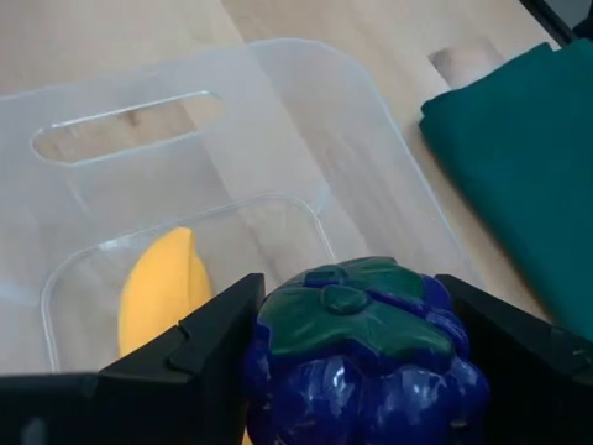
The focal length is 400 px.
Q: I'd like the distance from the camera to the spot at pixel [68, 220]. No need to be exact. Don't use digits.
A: Seven inches.
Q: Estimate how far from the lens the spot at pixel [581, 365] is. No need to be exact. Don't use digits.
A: Two inches.
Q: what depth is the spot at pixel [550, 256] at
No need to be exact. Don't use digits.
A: Seven inches.
